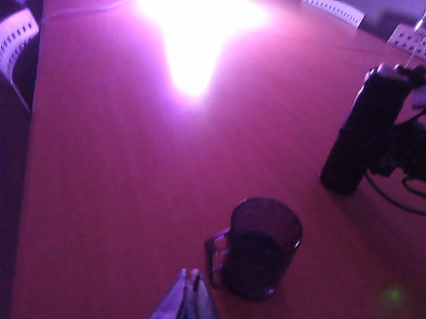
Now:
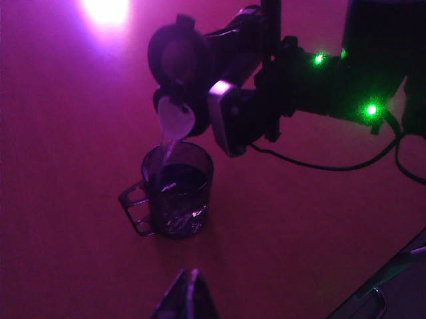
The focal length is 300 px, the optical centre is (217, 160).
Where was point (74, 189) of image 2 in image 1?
[154, 226]
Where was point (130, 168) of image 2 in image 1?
[206, 216]
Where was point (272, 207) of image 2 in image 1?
[349, 287]
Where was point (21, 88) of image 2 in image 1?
[121, 128]
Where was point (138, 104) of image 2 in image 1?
[219, 157]
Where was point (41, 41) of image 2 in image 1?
[143, 91]
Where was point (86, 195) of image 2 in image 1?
[163, 234]
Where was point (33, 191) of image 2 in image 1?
[118, 221]
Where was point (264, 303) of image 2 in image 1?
out of view
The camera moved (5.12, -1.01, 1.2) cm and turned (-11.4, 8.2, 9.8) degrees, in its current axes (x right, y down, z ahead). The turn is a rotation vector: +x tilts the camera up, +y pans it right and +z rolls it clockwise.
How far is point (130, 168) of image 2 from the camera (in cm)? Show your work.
In image 1: (206, 216)
Lens distortion: small
Without the rotation = (206, 216) rotated by (11.4, -8.2, -9.8) degrees = (168, 161)
Parallax in x = 168 - 130 = 38 px
Pixels from centre = 168 - 217 = -49 px
Depth = (focal length * move right - pixels from centre * move ahead) / parallax = (300 * 5.12 - (-49) * 1.2) / 38 = (1536 - (-58.8)) / 38 = 1594.8 / 38 = 42.0 cm
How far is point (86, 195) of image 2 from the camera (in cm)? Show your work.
In image 1: (163, 234)
Lens distortion: small
Without the rotation = (163, 234) rotated by (11.4, -8.2, -9.8) degrees = (128, 186)
Parallax in x = 128 - 86 = 42 px
Pixels from centre = 128 - 217 = -89 px
Depth = (focal length * move right - pixels from centre * move ahead) / parallax = (300 * 5.12 - (-89) * 1.2) / 42 = (1536 - (-106.8)) / 42 = 1642.8 / 42 = 39.1 cm
